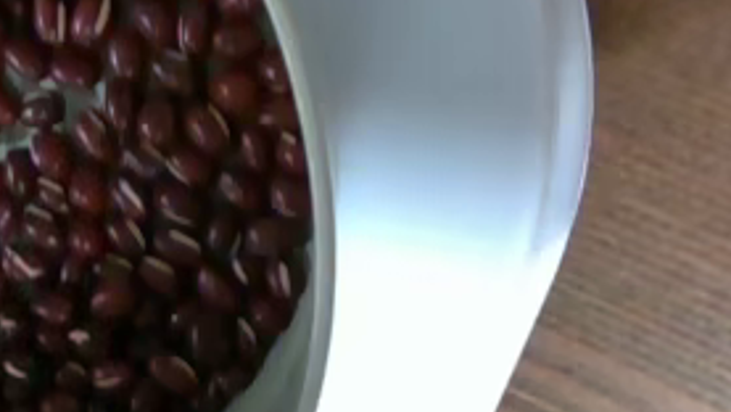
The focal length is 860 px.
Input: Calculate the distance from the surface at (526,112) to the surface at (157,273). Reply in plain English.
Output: From the surface at (526,112) to the surface at (157,273) it is 5.6 cm.
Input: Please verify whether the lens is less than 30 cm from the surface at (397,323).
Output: yep
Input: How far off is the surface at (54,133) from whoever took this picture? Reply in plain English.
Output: In this image, the depth of the surface at (54,133) is roughly 12.0 cm.
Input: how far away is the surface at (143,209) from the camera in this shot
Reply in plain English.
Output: The depth of the surface at (143,209) is 11.8 cm.
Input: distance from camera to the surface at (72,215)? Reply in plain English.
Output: The depth of the surface at (72,215) is 12.2 cm.
